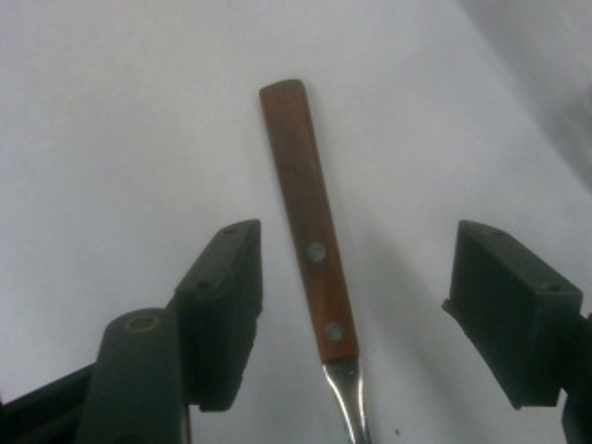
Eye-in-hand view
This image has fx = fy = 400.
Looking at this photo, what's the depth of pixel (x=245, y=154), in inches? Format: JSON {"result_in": 6.0}
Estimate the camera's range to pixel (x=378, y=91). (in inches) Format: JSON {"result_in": 5.8}
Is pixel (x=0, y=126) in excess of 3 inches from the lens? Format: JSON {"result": true}
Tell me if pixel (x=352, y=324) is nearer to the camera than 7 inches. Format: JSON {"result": true}
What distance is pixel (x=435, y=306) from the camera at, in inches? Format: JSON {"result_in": 5.5}
